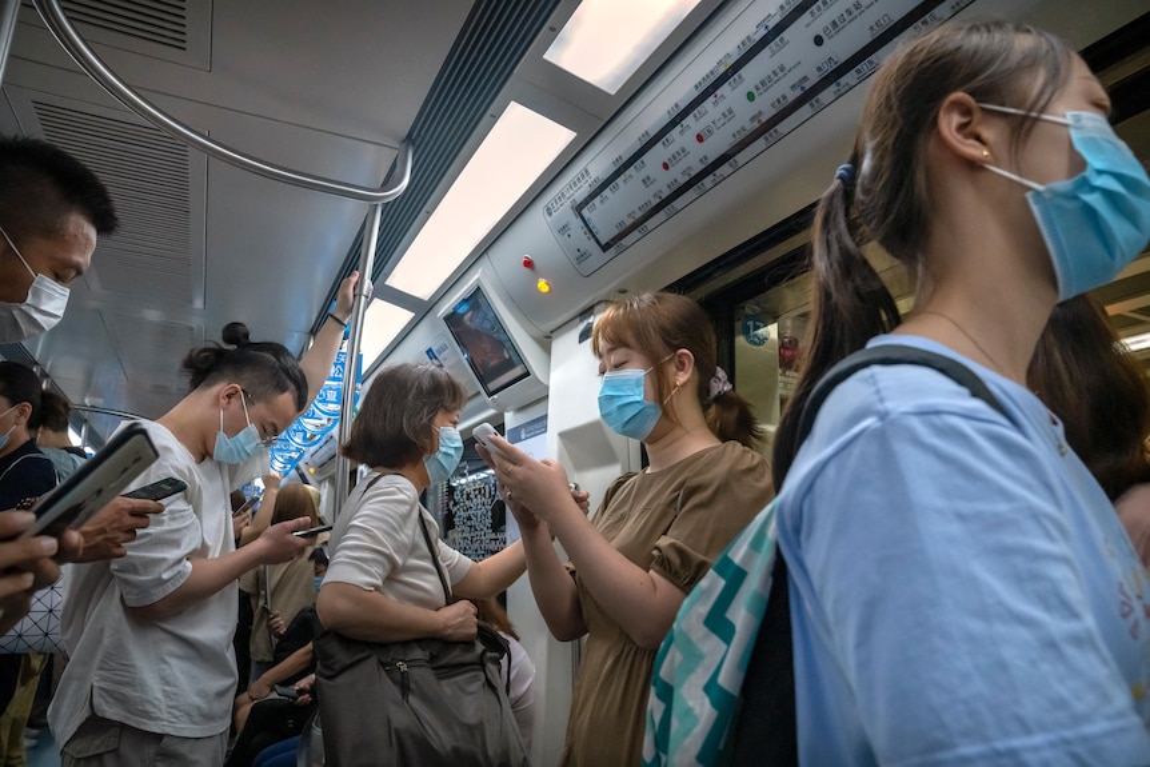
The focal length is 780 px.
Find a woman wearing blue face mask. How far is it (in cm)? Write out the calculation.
Position in the image: (399, 524)
Edge pixels: (402, 639), (407, 364)
Size in the image = √((407 − 402)² + (639 − 364)²) = 275 px
Actual size ≈ 57.3 cm
Depth = focal length × actual size / size in the image = 780 × 57.3 / 275 = 162.5 cm
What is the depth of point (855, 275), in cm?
85.9
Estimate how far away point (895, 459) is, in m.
0.635
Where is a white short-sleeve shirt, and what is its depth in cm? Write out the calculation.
Position in the image: (159, 648)
Edge pixels: (127, 723), (191, 454)
Size in the image = √((191 − 127)² + (723 − 454)²) = 277 px
Actual size ≈ 55.3 cm
Depth = focal length × actual size / size in the image = 780 × 55.3 / 277 = 155.7 cm
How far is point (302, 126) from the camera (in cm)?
226.0
